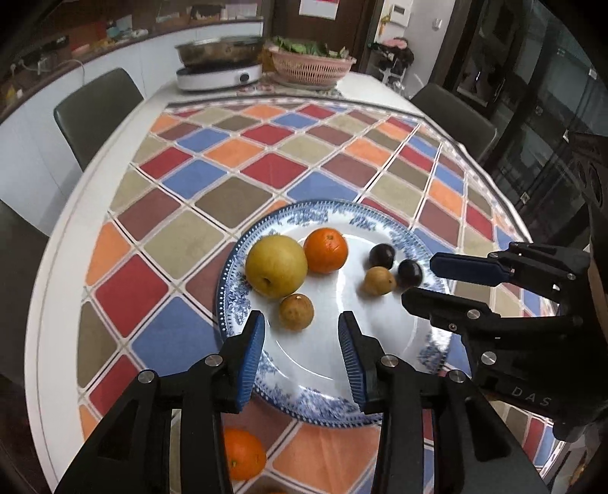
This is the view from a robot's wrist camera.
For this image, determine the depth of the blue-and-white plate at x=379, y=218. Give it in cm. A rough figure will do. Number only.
25
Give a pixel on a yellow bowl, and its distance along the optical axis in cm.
not visible
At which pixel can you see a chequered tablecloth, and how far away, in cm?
x=235, y=189, 26 centimetres
